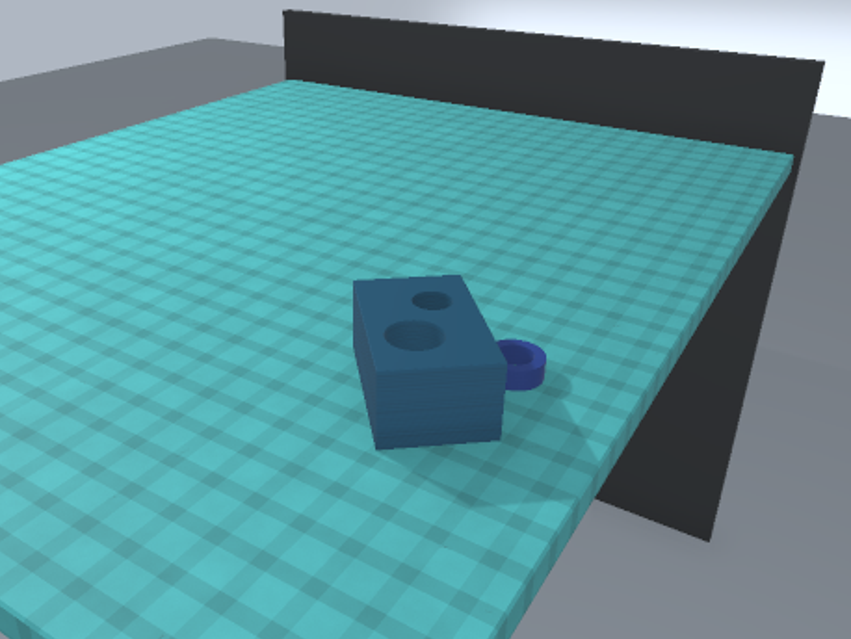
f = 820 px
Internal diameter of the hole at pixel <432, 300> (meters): 0.033
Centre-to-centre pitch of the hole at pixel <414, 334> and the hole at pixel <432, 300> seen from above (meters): 0.058
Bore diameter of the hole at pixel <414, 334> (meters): 0.046
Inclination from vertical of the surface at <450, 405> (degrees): 0
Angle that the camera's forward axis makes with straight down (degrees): 61
